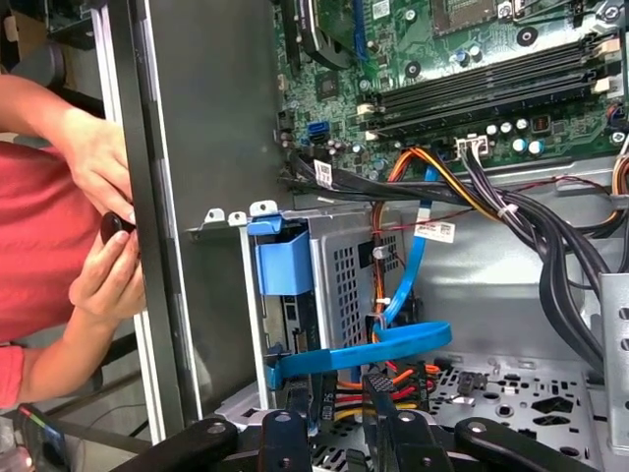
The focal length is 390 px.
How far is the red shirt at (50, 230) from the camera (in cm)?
70.5
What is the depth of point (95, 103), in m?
0.84
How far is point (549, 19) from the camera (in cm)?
24.3
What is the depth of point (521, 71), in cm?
24.9
